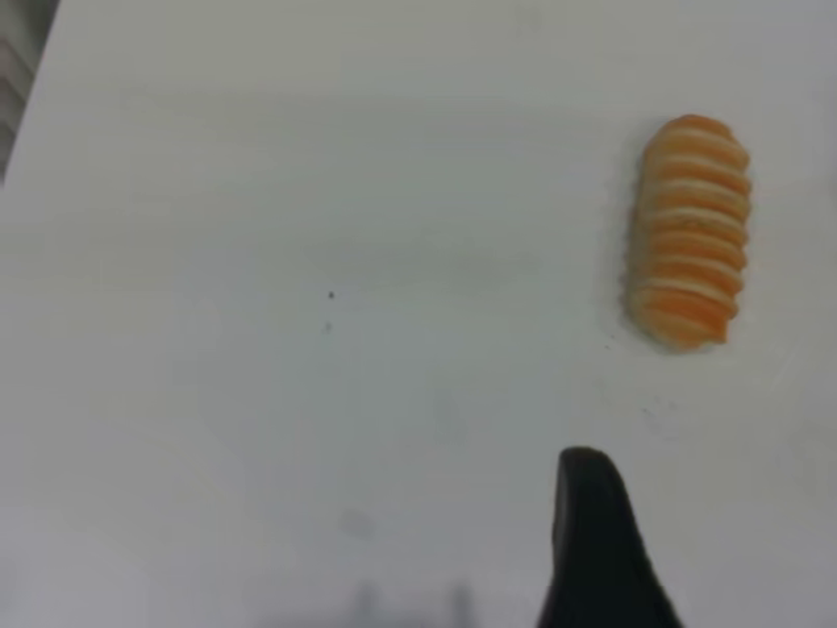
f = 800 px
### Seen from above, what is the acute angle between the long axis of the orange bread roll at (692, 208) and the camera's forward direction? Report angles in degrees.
~11°.

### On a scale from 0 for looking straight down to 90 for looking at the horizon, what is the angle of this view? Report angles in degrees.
~22°.

